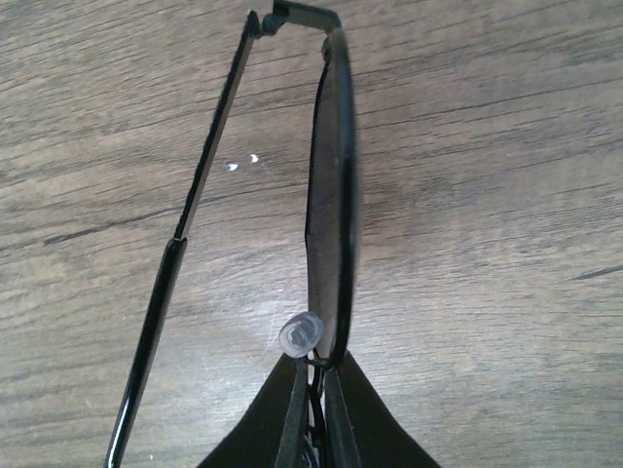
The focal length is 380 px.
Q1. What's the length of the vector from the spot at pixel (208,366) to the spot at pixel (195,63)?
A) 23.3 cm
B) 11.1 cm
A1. B

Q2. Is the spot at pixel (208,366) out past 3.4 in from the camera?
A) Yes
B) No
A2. A

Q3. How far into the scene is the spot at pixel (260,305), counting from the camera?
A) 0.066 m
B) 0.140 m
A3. B

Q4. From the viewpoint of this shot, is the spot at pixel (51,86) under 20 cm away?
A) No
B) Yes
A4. B

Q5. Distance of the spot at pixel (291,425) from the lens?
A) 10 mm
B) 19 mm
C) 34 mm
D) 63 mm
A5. D

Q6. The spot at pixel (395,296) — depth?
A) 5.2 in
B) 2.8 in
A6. A

